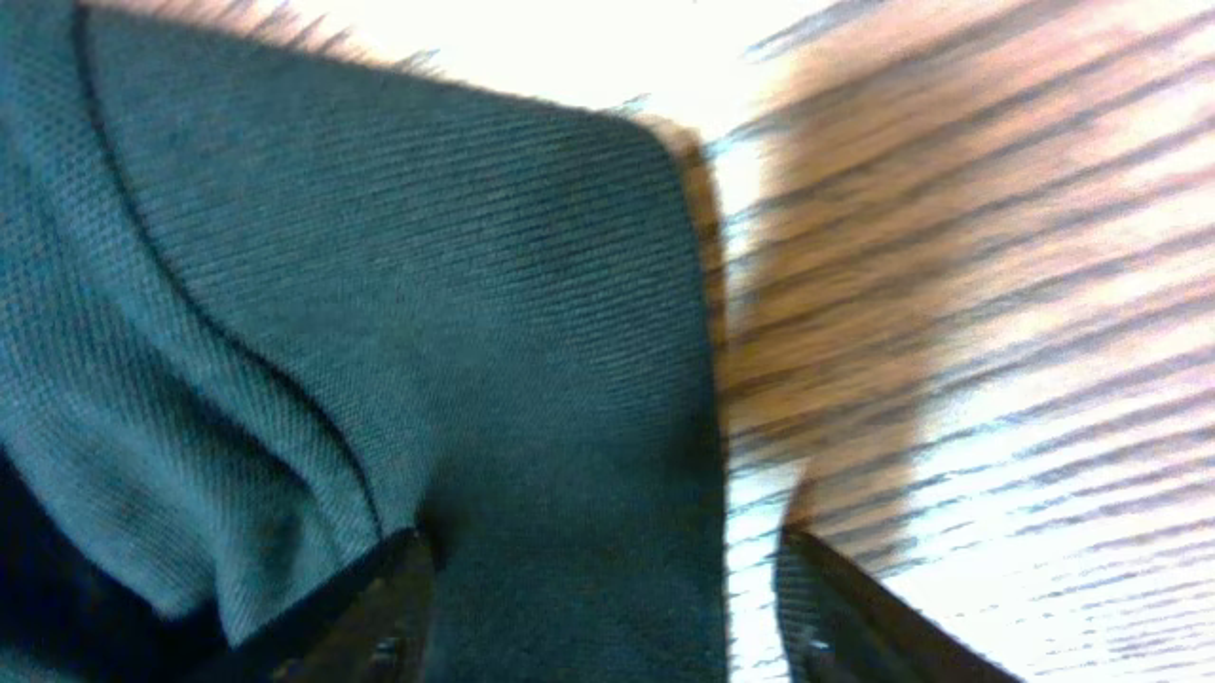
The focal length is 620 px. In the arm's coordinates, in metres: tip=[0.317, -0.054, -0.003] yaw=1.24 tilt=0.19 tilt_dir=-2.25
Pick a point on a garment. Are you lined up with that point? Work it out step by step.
Garment: pixel (352, 312)
Spot straight below the gripper: (600, 564)
Gap right in the picture ≈ -0.032 m
Gap up in the picture ≈ 0.041 m
Picture right, in the arm's axes = (cos(yaw), sin(yaw)) = (cos(1.24), sin(1.24)) = (0.325, 0.946)
Picture up, in the arm's axes = (-sin(yaw), cos(yaw)) = (-0.946, 0.325)
Move = gap right * picture right + gap up * picture up = -0.032 * (0.325, 0.946) + 0.041 * (-0.946, 0.325) = (-0.049, -0.017) m
Target = tip + move = (0.317, -0.054) + (-0.049, -0.017) = (0.268, -0.071) m
Length of the move = sqrt((-0.049)^2 + (-0.017)^2) = 0.052 m
Lined up (within 0.02 m)? 0.052 >= 0.02, so no
